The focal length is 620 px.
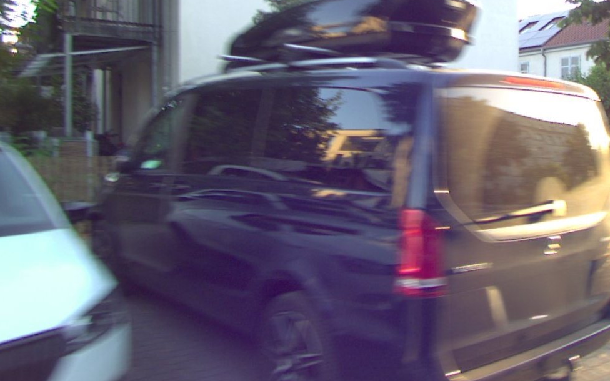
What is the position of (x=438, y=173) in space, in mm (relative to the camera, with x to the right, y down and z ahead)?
(582, -69, 2665)

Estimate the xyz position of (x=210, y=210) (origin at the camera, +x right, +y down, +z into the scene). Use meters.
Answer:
(-0.59, 0.11, 4.14)

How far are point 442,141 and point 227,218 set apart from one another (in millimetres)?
1731

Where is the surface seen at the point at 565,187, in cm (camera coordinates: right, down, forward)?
(134, -1, 305)

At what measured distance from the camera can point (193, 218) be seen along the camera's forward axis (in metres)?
4.33

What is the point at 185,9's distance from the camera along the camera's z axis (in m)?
11.6

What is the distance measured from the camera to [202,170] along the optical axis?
4309 millimetres

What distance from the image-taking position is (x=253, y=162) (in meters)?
3.80

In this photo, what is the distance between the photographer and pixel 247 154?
12.7 feet

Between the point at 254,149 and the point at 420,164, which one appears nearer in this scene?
the point at 420,164

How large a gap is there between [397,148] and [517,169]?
2.10 ft

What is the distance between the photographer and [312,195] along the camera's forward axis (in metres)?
3.26

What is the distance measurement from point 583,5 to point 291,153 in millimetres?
7956

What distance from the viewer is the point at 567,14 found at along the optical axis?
9.53 metres

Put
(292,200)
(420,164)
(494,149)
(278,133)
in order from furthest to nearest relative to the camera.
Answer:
(278,133) → (292,200) → (494,149) → (420,164)

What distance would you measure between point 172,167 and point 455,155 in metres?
2.59

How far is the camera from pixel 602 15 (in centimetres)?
934

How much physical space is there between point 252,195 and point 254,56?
136 cm

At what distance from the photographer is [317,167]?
3.26 metres

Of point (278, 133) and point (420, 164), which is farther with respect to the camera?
point (278, 133)

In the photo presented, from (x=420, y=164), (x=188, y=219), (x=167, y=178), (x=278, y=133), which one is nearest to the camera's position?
(x=420, y=164)

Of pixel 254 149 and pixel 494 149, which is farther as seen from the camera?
pixel 254 149

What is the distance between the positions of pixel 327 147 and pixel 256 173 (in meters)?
0.73
